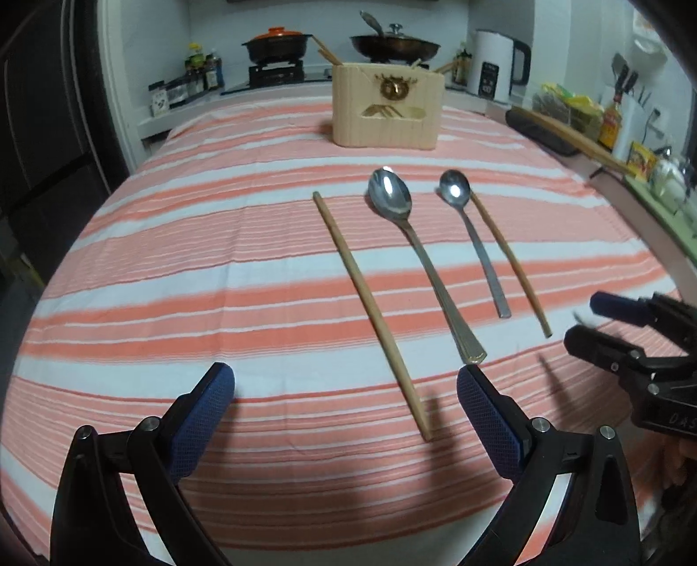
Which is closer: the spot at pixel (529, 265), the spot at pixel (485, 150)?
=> The spot at pixel (529, 265).
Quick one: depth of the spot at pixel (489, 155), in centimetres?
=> 37.6 cm.
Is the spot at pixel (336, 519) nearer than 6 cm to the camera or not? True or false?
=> False.
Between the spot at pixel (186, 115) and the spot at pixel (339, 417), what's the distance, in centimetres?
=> 79.7 cm.
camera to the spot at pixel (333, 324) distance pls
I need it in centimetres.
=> 16.4 cm.
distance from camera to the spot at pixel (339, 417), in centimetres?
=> 12.5 cm.
